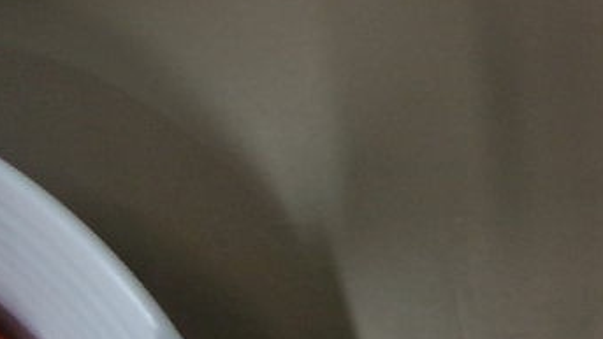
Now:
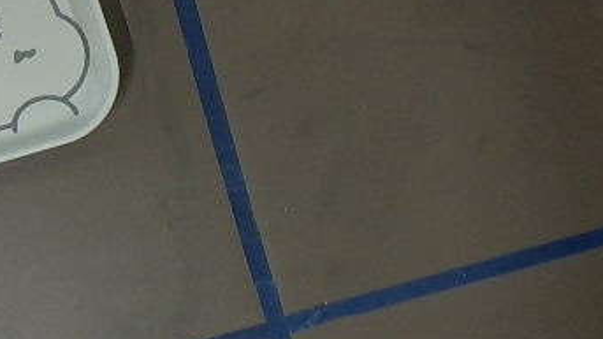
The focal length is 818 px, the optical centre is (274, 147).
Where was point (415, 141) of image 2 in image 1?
out of view
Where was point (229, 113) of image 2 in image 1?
out of view
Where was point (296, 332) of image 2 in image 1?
out of view
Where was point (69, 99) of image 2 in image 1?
out of view
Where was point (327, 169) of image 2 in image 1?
out of view
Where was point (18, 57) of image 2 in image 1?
out of view
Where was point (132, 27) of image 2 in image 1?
out of view
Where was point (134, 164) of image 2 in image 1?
out of view
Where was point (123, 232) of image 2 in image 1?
out of view
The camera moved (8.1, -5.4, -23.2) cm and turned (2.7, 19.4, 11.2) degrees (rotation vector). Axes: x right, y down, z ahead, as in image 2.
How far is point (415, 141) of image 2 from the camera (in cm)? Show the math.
In image 1: out of view, so can't triangulate
Depth by eye ≈ 40.5 cm
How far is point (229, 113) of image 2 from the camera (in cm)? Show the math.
In image 1: out of view, so can't triangulate
Depth by eye ≈ 39.6 cm
